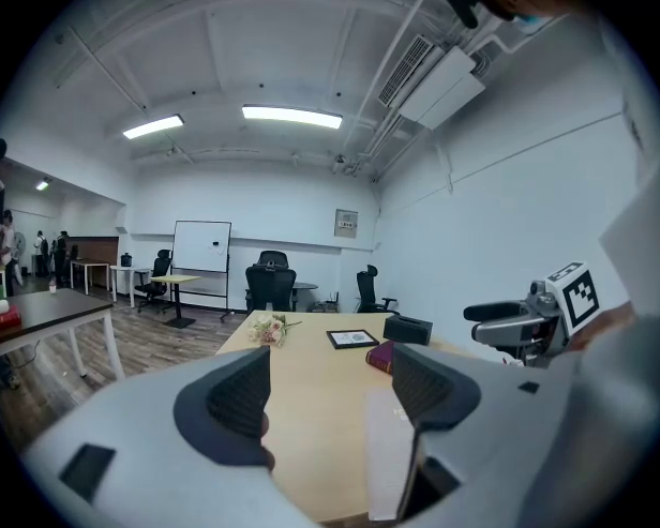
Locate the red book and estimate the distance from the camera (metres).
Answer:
[379, 357], 0.463 metres

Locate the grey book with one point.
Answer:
(390, 464)

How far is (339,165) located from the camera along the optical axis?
9.609ft

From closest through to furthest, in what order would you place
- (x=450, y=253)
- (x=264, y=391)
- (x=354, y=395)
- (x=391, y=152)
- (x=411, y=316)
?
(x=264, y=391), (x=354, y=395), (x=450, y=253), (x=411, y=316), (x=391, y=152)

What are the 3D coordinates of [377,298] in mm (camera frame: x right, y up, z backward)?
(917, -661, -2988)

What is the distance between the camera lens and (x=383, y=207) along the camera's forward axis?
3.052 metres

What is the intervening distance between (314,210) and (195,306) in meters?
3.052

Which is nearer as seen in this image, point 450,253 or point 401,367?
point 401,367

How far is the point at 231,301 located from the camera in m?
2.755

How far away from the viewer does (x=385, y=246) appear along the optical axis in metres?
2.897

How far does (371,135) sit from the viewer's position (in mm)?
2182

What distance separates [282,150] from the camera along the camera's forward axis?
97.07 inches

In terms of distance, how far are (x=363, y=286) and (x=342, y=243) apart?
112.9cm

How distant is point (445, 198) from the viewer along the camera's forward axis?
1.589 m

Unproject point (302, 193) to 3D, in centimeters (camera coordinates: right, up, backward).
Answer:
(-52.8, 136.7, -294.9)

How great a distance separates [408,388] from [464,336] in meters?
1.849

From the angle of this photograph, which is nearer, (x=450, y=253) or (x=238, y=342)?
(x=238, y=342)

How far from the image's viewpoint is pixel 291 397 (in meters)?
0.316

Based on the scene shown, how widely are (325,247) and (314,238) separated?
0.288 m
